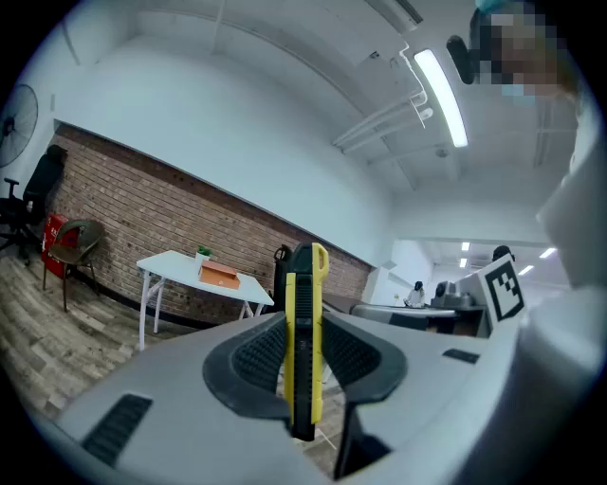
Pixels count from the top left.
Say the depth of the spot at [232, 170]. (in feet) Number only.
4.0

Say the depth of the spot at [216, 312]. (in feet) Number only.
4.4

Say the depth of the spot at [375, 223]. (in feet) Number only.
8.2

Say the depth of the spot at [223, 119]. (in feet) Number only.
3.6

